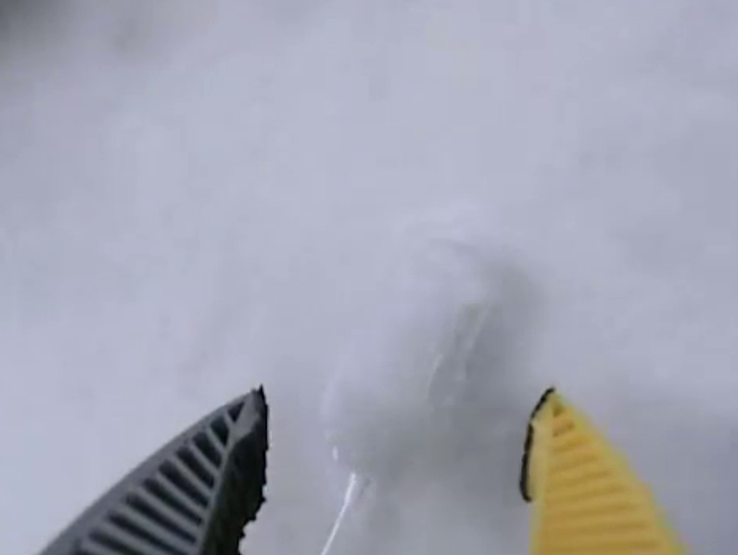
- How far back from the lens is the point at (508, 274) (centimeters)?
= 14.8
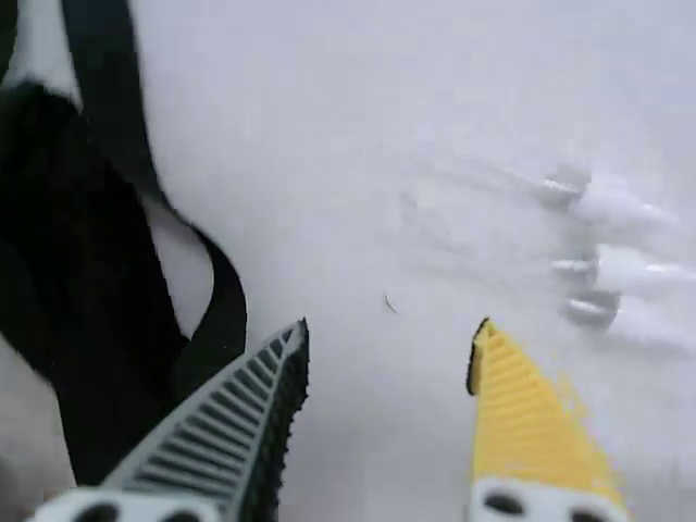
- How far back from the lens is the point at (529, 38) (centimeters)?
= 23.9
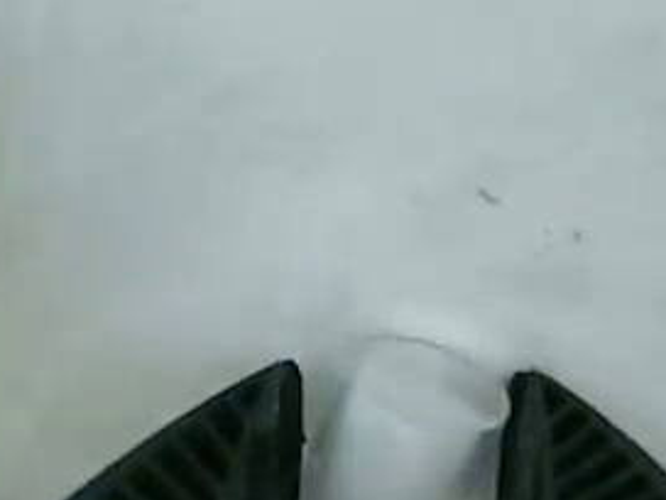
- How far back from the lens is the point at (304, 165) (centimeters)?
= 13.4
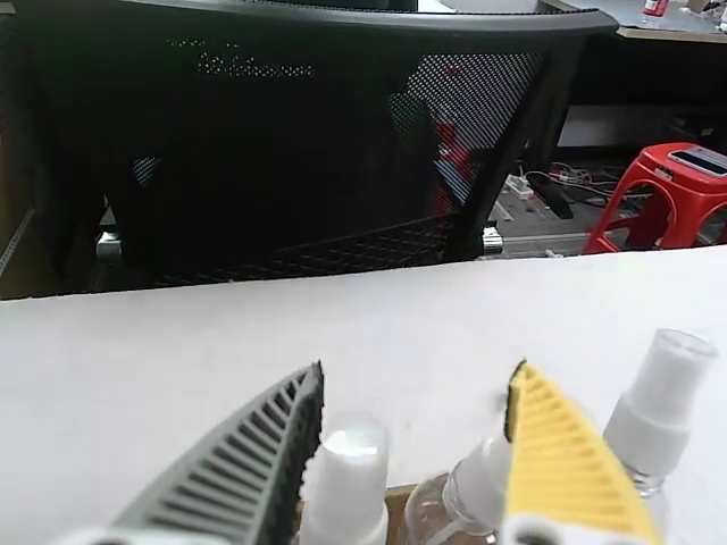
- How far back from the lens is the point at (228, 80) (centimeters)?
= 38.9
